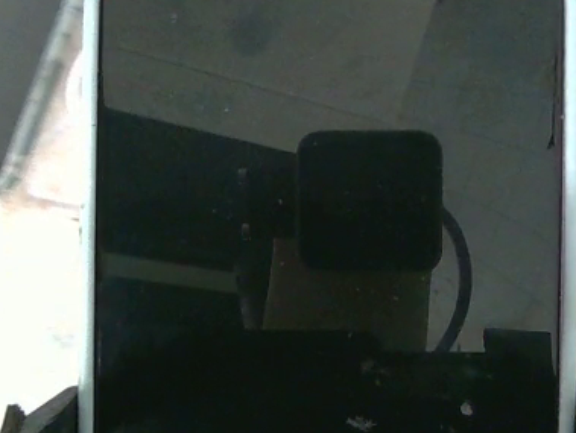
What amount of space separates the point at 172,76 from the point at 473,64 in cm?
4.3

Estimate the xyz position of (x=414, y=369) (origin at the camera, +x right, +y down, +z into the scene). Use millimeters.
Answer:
(18, 22, 84)

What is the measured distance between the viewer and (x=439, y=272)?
8.4cm

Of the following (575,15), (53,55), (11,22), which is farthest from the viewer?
(11,22)

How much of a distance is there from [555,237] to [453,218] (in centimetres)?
1.5

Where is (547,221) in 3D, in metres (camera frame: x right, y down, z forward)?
(0.038, 0.001, 0.084)

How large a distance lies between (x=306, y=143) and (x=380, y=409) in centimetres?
3.9

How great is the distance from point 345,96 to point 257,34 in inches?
0.61

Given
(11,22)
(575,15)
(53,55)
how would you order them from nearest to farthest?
1. (575,15)
2. (53,55)
3. (11,22)

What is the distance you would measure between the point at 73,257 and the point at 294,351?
20.7cm

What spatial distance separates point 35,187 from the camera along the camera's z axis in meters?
0.29

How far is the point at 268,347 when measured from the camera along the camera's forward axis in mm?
85

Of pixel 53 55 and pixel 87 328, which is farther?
pixel 53 55

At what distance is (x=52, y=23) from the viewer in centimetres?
31.2

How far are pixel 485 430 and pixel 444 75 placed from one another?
2.01 inches

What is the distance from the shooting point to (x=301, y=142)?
0.09 meters

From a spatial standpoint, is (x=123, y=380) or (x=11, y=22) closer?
(x=123, y=380)

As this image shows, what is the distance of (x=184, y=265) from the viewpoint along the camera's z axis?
0.284 ft

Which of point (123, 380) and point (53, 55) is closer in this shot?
point (123, 380)

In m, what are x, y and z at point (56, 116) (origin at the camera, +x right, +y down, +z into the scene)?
(-0.116, -0.051, 0.303)

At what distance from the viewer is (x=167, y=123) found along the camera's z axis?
8.6cm

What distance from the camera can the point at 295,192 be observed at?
0.278ft

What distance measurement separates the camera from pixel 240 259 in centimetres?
8.6
